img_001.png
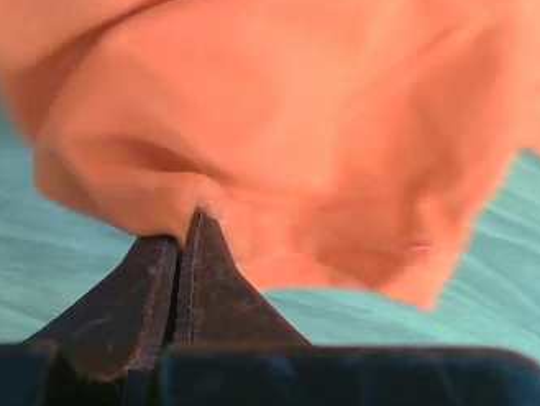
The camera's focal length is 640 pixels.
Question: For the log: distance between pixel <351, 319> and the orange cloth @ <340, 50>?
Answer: 11.4 centimetres

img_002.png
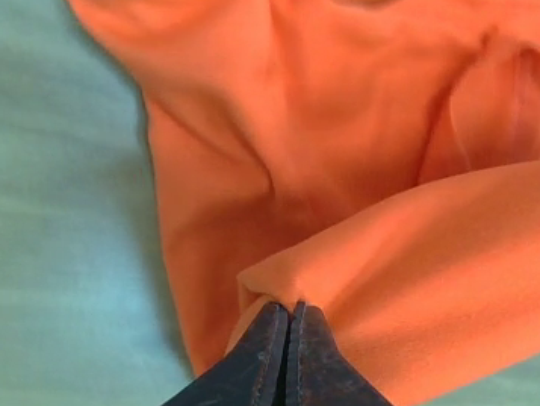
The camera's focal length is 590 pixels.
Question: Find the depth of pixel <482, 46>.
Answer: 28.6 centimetres

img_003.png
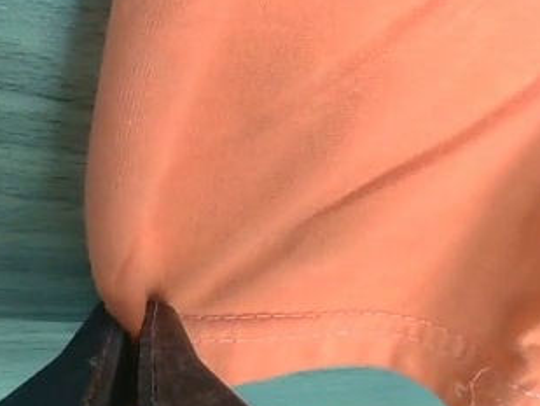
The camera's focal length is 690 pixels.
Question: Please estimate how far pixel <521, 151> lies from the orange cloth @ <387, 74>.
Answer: 4.4 centimetres

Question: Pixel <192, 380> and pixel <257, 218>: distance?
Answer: 4.4 centimetres

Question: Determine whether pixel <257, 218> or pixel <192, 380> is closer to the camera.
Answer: pixel <192, 380>

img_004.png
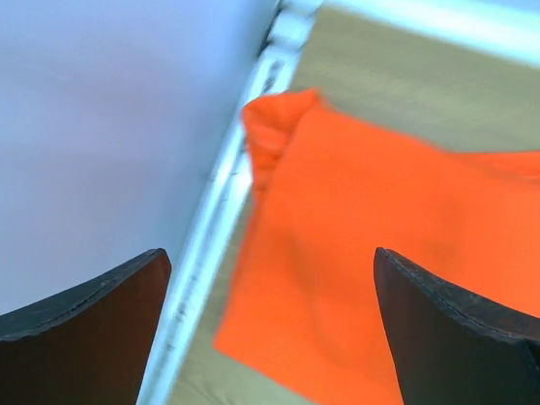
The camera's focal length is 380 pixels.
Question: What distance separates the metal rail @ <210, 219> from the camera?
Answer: 33.0 centimetres

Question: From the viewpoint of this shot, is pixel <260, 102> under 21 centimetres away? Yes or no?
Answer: no

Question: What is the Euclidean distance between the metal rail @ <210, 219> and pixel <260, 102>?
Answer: 10.8 centimetres

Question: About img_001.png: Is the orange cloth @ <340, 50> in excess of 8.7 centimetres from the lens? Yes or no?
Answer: yes

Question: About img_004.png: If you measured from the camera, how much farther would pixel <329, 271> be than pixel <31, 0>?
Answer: 12.0 centimetres

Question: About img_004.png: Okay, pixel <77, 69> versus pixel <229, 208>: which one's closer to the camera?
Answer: pixel <77, 69>

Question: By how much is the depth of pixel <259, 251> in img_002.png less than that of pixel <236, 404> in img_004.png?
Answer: 5.9 centimetres

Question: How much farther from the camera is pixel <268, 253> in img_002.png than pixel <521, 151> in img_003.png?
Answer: 10.1 centimetres

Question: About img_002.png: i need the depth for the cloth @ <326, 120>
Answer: 25.9 centimetres

